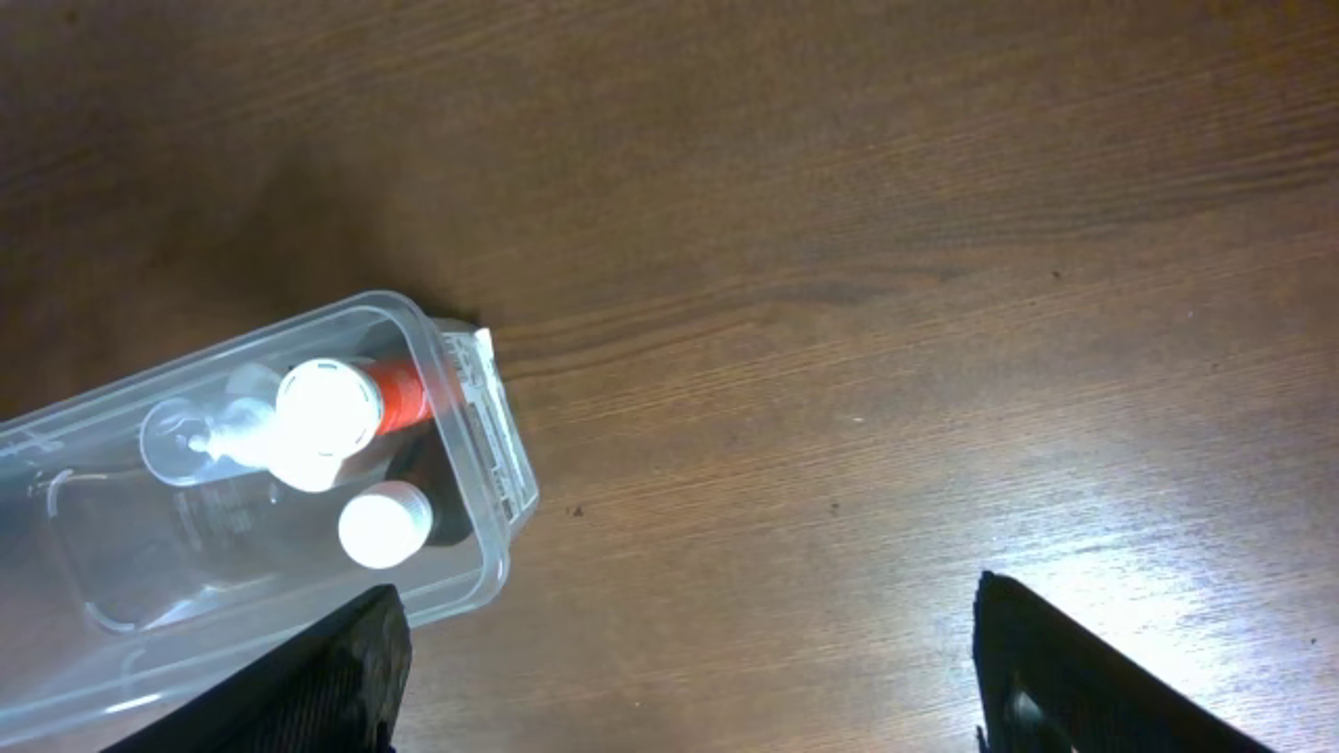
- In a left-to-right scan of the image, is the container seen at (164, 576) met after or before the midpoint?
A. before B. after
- A
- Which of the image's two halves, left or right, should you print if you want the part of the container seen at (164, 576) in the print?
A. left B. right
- A
